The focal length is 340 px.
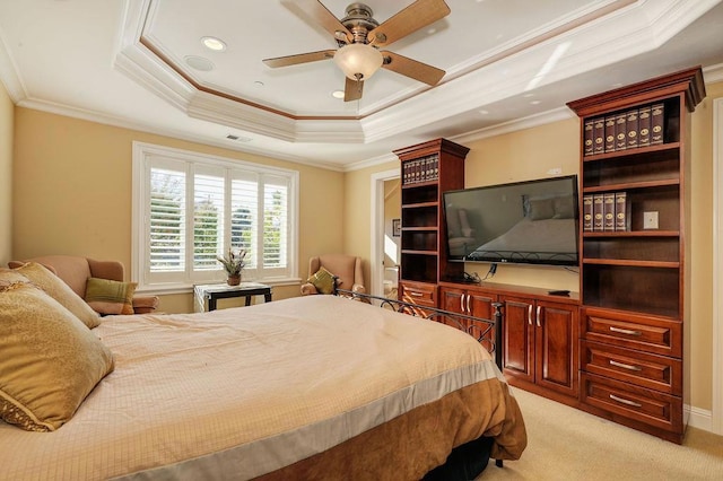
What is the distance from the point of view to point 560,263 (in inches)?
120

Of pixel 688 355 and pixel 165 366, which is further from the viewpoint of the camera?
pixel 688 355

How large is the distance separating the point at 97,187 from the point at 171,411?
11.8 ft

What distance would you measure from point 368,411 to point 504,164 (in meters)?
3.24

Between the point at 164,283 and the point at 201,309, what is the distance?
1.83 feet

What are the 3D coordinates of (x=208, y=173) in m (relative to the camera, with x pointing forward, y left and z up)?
(4.44, 2.00, 0.88)

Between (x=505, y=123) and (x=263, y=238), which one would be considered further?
(x=263, y=238)

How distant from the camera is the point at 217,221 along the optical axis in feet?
14.7

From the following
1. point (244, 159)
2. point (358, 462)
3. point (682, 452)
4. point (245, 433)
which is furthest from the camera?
point (244, 159)

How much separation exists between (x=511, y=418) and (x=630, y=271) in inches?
78.2

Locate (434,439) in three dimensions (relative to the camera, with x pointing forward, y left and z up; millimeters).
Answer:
(1468, -314, -860)

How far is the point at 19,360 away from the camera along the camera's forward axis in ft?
3.31

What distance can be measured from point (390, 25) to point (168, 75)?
2239 millimetres

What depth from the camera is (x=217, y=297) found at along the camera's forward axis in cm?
384

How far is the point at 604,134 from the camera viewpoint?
108 inches

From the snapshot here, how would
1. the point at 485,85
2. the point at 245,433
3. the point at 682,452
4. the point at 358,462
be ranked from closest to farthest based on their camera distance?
the point at 245,433
the point at 358,462
the point at 682,452
the point at 485,85

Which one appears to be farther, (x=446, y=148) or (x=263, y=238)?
(x=263, y=238)

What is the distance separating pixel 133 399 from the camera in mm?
1120

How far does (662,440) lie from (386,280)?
15.1ft

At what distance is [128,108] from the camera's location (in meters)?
3.47

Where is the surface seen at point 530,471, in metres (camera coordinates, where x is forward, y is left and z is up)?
(2.01, -1.00, -1.37)

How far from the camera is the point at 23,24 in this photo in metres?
2.16

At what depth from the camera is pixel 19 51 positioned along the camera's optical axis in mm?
2453
